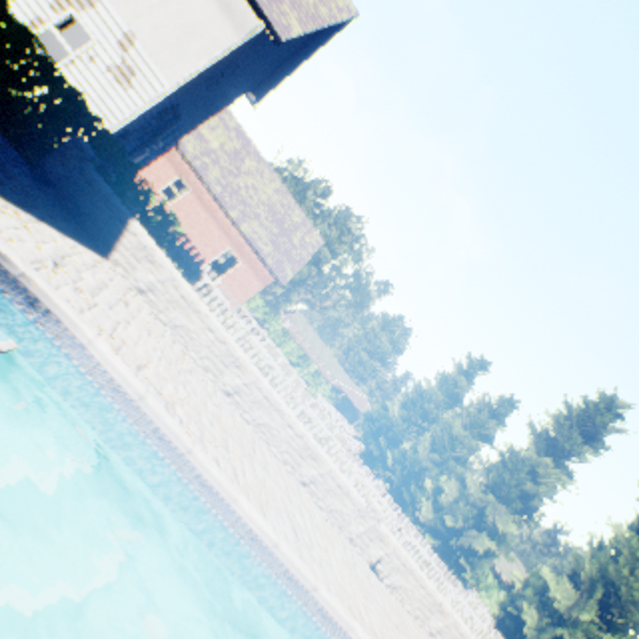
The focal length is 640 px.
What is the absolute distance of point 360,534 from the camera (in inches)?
538

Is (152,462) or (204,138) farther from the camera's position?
(204,138)

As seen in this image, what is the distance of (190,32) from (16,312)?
15.2 m

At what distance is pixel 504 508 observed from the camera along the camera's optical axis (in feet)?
100

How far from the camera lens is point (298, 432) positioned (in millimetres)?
13151

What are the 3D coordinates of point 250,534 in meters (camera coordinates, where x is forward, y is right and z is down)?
(8.07, -0.83, 2.75)

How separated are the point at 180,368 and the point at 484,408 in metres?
31.8

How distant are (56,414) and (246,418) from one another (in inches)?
224

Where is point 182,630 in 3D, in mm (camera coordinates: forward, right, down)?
(8089, -1692, 3960)

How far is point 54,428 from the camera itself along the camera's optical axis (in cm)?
755

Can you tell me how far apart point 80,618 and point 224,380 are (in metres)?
5.58

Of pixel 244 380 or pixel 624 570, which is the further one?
pixel 624 570

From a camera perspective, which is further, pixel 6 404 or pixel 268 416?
pixel 268 416

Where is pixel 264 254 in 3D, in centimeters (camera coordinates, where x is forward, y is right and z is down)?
(4107, -317, -386)

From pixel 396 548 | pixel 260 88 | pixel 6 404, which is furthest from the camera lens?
pixel 260 88

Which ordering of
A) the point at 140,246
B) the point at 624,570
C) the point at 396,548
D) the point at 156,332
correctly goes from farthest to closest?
the point at 624,570
the point at 396,548
the point at 140,246
the point at 156,332

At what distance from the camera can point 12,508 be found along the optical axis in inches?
251

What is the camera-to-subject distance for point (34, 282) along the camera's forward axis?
7129 mm

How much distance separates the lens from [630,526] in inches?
948

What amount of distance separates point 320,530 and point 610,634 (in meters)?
16.2

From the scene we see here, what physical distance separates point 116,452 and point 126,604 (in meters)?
1.95

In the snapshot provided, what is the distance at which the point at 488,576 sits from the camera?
153 ft

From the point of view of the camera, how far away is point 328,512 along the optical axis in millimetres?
13481
